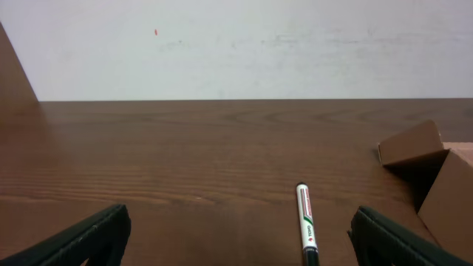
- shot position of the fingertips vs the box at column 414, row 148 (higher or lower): lower
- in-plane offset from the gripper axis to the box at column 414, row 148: 22.5 centimetres to the right, 7.8 centimetres down
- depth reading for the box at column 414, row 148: 30.2 centimetres
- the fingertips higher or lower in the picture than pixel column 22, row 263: higher
